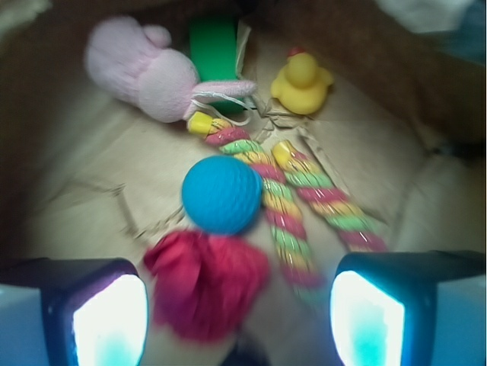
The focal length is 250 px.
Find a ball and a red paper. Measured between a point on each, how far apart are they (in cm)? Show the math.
Ball: at (222, 194), depth ~ 12.0 cm
Red paper: at (207, 282), depth ~ 10.9 cm
Offset across the image ~ 3.9 cm
Depth offset = 12.0 - 10.9 = 1.1 cm
Distance = sqrt(offset across the image**2 + depth offset**2) = sqrt(3.9**2 + 1.1**2) = 4.1 cm
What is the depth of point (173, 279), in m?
0.096
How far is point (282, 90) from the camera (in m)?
0.147
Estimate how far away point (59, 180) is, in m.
0.159
